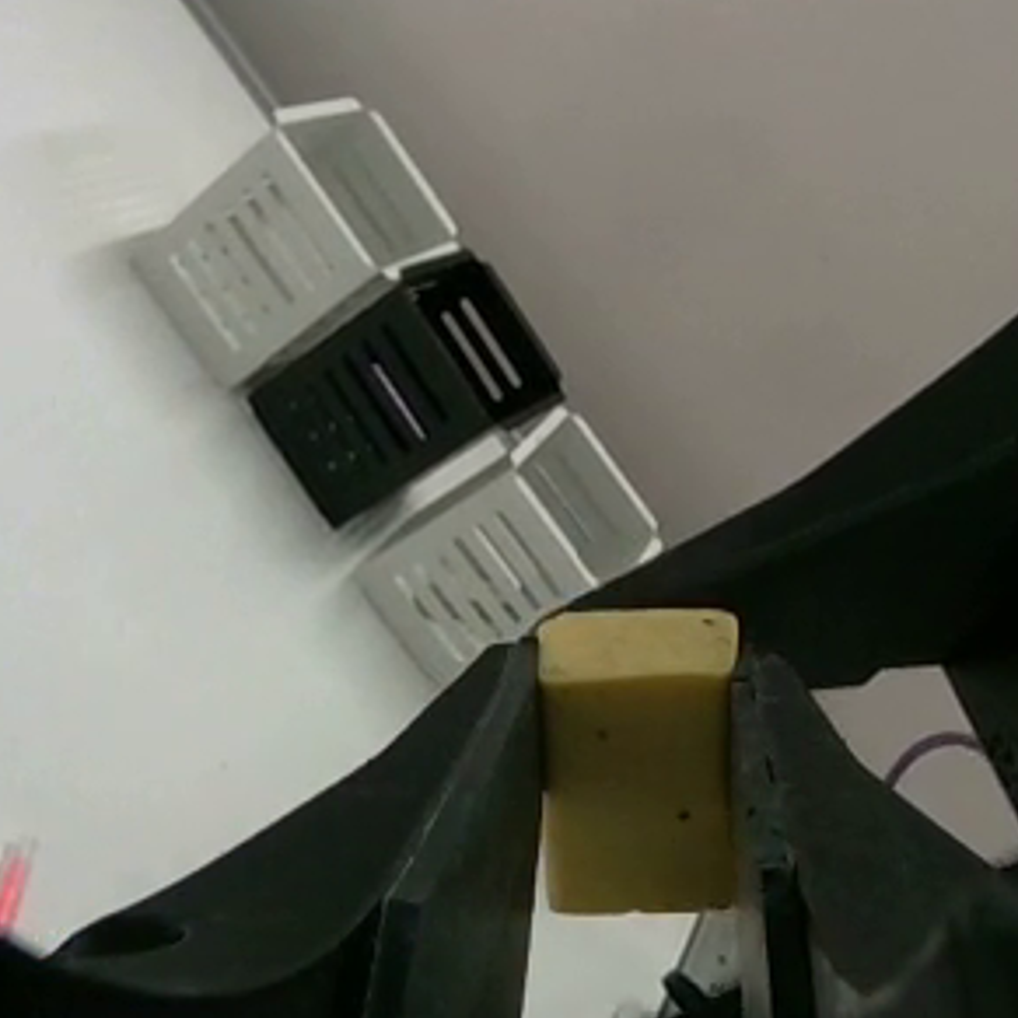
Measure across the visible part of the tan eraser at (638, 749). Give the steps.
Actual size ≈ 3.4 cm
Edges: (638, 613), (638, 911)
Size in pixels = 911 - 613 = 298 px
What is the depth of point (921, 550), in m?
0.176
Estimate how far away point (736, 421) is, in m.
0.873
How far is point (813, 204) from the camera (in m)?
0.802
